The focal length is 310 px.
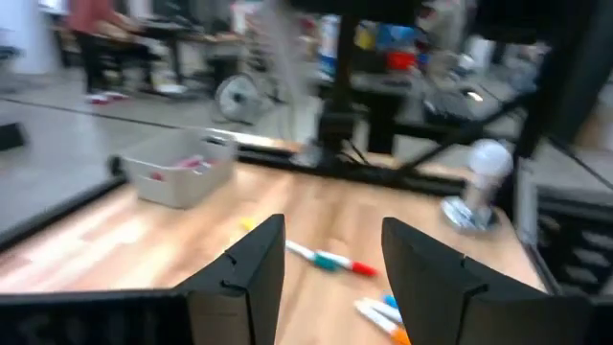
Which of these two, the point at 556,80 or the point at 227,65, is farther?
the point at 227,65

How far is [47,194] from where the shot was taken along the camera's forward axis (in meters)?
2.091

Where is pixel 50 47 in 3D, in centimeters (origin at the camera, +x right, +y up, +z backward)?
(-366.8, 181.1, -434.6)

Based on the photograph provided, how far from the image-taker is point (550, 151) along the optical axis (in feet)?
10.309

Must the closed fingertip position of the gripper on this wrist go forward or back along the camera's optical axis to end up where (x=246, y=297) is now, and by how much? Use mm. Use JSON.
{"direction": "back", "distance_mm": 50}

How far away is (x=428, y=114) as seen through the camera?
0.890 metres

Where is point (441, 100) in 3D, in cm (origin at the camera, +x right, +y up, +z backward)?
(43.0, 24.5, -100.7)

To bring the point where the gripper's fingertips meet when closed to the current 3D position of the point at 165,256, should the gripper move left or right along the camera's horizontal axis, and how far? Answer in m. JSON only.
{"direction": "left", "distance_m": 0.213}

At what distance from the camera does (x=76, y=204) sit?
1.696 feet

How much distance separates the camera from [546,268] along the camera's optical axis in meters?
0.455

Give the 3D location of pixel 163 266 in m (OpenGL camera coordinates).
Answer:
(-0.198, -0.124, -0.418)

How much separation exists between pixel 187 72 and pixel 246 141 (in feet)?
13.364

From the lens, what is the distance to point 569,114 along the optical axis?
303.4 centimetres

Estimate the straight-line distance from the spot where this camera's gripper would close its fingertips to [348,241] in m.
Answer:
0.396

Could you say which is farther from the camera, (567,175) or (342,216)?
(567,175)

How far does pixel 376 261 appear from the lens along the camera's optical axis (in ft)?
1.484

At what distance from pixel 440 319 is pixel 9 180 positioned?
120.60 inches

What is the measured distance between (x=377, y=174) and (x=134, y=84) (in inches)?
177.79

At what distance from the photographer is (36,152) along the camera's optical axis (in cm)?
264.3

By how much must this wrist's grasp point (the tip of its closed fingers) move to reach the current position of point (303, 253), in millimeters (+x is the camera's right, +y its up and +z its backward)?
(-19, -95, -345)

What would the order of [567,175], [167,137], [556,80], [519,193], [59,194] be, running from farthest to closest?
[567,175] > [59,194] > [167,137] > [519,193] > [556,80]

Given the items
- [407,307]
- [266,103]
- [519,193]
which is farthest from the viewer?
[266,103]

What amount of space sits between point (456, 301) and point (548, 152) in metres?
3.888

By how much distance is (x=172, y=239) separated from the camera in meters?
0.471

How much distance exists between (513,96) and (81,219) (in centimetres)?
75.1

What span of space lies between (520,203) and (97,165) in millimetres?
2869

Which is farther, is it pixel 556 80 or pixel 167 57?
pixel 167 57
